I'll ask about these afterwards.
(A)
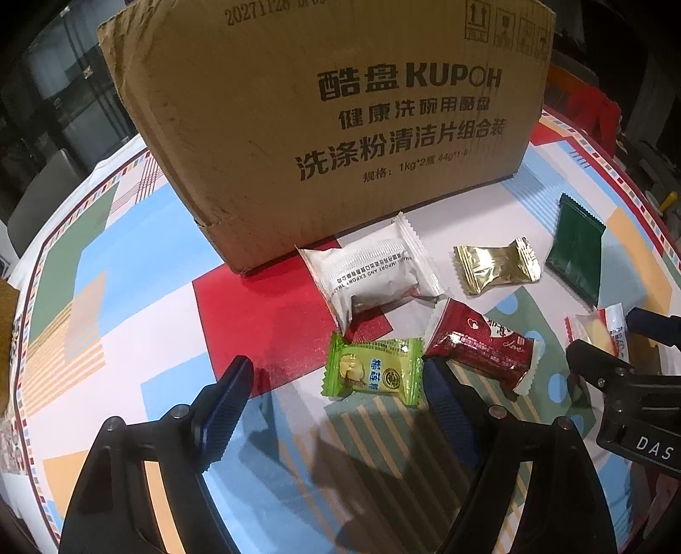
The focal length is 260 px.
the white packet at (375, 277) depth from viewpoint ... 116 millimetres.
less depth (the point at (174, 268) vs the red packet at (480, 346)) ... The red packet at (480, 346).
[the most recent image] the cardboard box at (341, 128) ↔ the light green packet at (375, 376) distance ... 105 millimetres.
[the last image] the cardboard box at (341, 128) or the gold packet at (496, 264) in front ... The cardboard box.
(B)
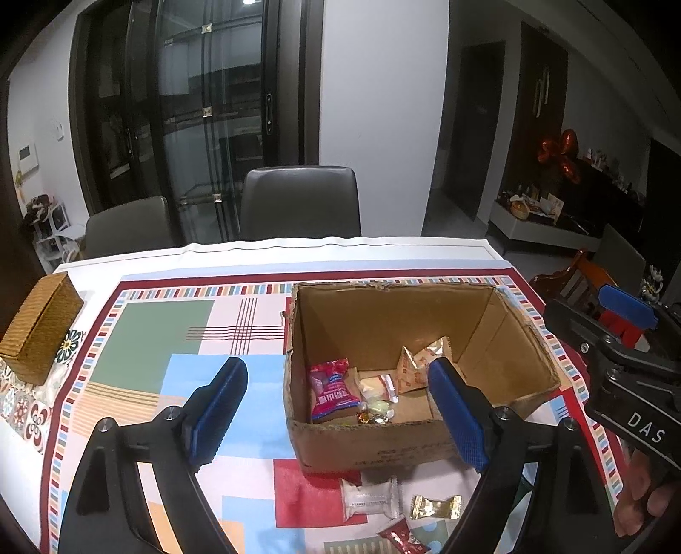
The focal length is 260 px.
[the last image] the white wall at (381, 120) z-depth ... 1032 millimetres.
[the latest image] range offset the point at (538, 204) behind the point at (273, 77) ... 890 millimetres.
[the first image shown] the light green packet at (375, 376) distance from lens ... 106 millimetres.
